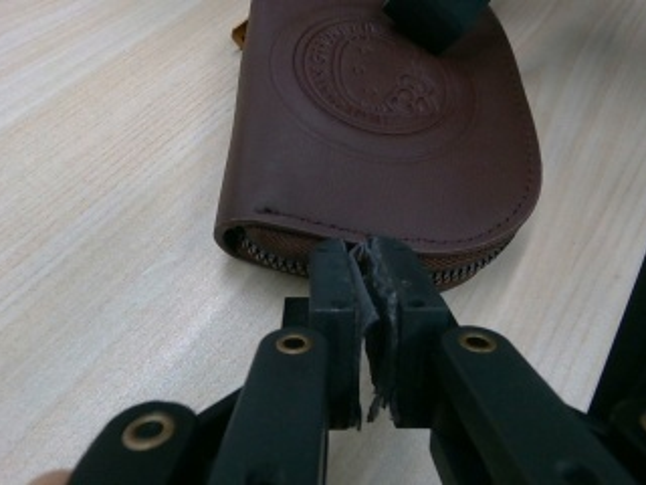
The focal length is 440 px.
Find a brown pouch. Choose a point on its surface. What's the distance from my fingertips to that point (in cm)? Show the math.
Where the fingertips would meet: at (360, 271), depth ≈ 11.4 cm
Brown pouch: at (384, 138), depth ≈ 10.7 cm
Forward = object depth − fingertip depth = 10.7 − 11.4 = -0.7 cm
Right of the fingertips ≈ 0.5 cm
Down from the fingertips ≈ -3.3 cm
Straight-line distance = √(forward² + right² + down²) = √((-0.7)² + 0.5² + (-3.3)²) = 3.4 cm
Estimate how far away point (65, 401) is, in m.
0.101
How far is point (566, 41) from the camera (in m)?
0.186
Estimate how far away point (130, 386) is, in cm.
10.4
